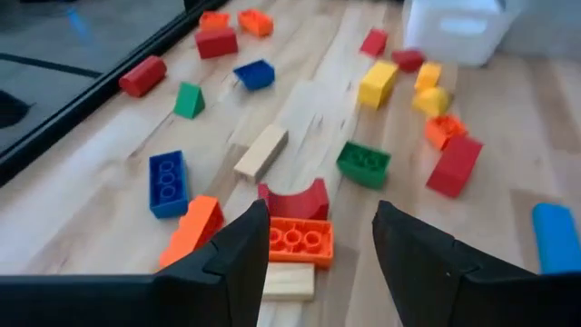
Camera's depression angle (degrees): 49
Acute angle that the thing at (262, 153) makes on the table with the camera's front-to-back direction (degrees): 28
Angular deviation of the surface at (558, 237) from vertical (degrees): 85
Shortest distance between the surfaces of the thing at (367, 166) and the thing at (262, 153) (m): 0.061
